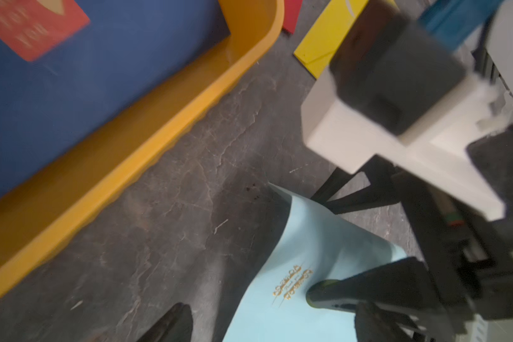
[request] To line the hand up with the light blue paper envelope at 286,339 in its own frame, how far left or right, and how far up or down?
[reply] The gripper should go 1.0 cm right and 8.4 cm down.
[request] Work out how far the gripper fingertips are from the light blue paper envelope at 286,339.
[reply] I estimate 9.2 cm.
